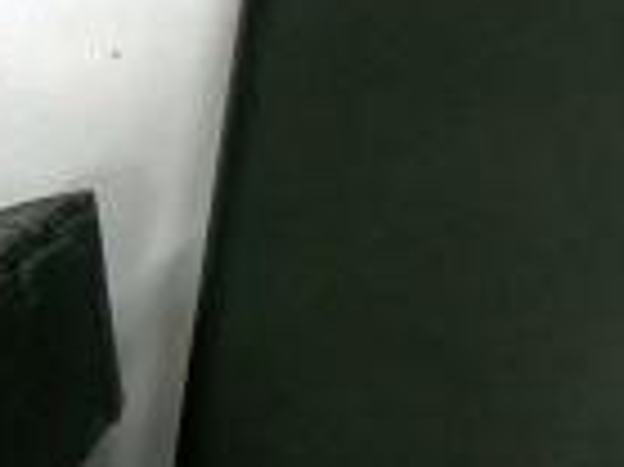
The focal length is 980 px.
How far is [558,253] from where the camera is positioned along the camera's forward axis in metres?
0.082

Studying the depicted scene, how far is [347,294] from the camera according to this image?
0.085 m

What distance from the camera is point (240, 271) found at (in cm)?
8.9

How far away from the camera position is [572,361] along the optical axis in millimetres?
80

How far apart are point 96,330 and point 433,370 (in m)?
0.028

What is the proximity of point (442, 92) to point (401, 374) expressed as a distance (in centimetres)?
2.5

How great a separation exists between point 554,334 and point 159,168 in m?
0.047

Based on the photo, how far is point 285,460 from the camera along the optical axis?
3.27 inches

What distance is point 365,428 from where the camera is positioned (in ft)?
0.270

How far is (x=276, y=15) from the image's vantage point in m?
0.100

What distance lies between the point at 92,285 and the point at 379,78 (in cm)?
3.0

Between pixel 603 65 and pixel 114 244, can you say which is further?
pixel 114 244

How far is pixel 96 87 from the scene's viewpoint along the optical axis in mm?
110

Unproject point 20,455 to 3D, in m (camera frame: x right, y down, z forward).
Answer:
(-0.021, 0.016, 0.077)

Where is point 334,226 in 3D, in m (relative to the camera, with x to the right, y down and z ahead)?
(0.002, -0.001, 0.087)

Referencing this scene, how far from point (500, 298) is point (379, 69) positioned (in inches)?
0.93

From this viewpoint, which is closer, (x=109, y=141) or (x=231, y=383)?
(x=231, y=383)

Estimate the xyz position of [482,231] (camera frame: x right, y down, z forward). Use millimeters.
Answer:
(15, 0, 84)

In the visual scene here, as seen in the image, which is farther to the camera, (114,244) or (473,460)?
(114,244)

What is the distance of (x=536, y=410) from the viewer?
0.261 ft
